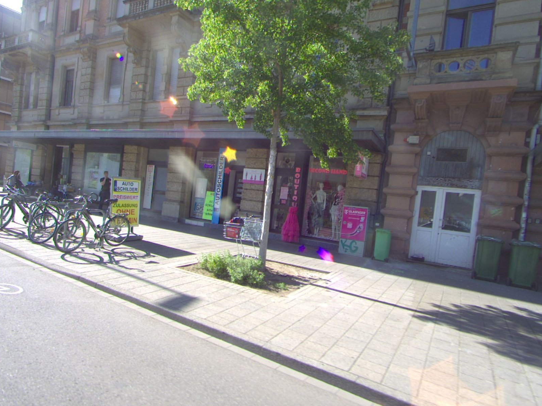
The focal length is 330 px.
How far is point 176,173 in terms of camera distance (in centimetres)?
1416

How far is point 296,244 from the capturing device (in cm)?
1115

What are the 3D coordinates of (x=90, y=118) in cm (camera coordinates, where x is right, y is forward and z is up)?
(-954, 1752, 428)

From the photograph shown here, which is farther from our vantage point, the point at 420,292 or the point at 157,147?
the point at 157,147

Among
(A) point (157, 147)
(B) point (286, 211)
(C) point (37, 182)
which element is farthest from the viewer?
(C) point (37, 182)

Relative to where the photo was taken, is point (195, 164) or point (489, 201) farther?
point (195, 164)

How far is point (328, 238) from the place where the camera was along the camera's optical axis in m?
11.4

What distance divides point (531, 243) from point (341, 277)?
14.8 feet

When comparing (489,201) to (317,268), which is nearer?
(317,268)

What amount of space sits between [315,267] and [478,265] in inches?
160

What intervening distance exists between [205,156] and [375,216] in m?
8.97

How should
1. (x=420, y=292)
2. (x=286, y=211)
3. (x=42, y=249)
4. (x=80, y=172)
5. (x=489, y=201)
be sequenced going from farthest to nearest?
1. (x=80, y=172)
2. (x=286, y=211)
3. (x=489, y=201)
4. (x=42, y=249)
5. (x=420, y=292)

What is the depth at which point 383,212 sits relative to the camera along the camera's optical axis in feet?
32.6

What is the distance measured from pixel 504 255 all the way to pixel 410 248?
2.23 metres

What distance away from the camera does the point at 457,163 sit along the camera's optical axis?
30.9ft

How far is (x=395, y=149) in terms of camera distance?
993cm

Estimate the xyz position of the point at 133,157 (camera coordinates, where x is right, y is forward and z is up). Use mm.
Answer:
(-6434, 15497, 2050)

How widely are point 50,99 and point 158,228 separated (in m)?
13.6

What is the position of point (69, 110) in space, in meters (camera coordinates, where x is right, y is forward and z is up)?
(-11.30, 18.58, 4.97)

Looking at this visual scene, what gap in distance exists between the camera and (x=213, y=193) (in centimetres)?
1399

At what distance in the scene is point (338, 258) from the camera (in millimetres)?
9293

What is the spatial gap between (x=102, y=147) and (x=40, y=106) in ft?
22.0

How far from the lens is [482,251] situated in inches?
322
